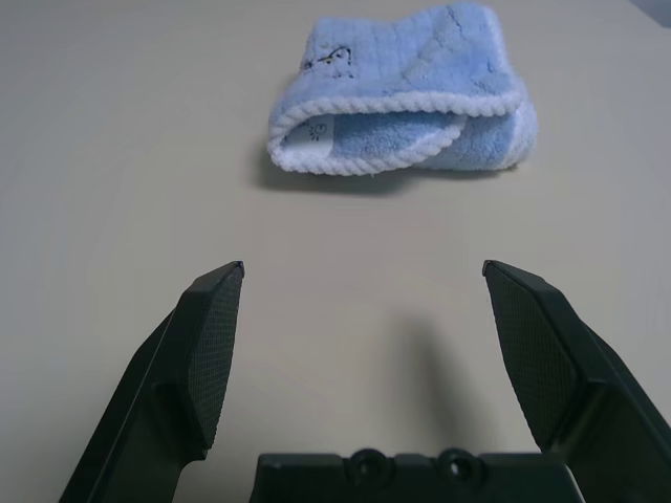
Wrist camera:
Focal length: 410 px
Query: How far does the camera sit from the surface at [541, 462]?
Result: 61 millimetres
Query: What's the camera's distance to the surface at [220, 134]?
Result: 245 millimetres
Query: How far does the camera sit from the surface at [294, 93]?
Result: 186 millimetres
